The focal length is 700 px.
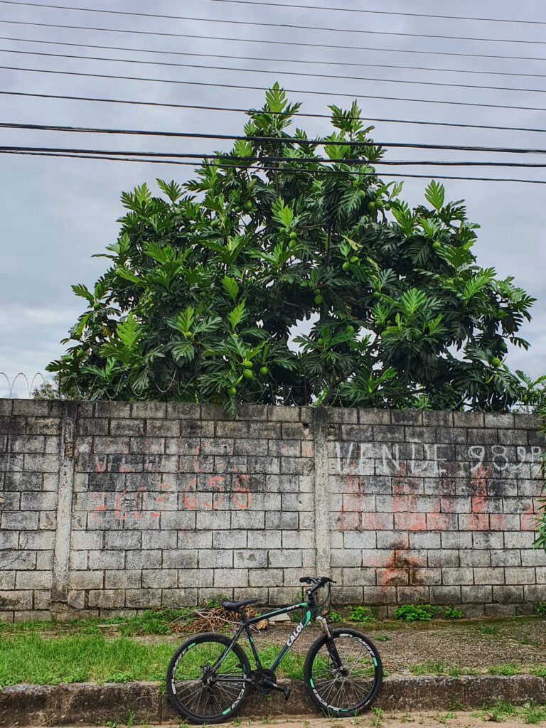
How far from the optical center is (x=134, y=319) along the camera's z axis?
9281 mm

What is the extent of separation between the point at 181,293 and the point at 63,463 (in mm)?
2733

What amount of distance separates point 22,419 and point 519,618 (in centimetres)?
588

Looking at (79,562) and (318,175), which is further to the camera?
(318,175)

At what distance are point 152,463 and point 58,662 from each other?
8.11 feet

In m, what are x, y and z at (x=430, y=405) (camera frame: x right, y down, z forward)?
(2.09, 0.55, 9.33)

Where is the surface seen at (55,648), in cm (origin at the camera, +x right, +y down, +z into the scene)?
(-183, 240, 592)

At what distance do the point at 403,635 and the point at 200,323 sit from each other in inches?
163

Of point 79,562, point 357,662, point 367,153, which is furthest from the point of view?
point 367,153

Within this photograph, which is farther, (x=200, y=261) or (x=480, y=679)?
(x=200, y=261)

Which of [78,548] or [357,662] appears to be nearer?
[357,662]

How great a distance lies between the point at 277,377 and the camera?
959 cm

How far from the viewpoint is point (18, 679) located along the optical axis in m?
5.04

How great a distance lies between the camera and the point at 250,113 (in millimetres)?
10164

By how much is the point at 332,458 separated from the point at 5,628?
12.3ft

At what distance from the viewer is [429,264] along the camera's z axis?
9898 mm

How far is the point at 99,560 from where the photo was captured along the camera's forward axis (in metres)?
7.29

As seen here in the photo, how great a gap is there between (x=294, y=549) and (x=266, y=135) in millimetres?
6204

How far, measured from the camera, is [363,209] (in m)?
10.2

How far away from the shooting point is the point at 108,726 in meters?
4.82

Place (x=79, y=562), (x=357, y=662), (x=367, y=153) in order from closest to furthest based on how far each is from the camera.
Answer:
(x=357, y=662) < (x=79, y=562) < (x=367, y=153)

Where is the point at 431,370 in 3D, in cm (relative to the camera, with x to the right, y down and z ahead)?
(211, 8, 935)

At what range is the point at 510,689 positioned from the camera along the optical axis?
537 cm
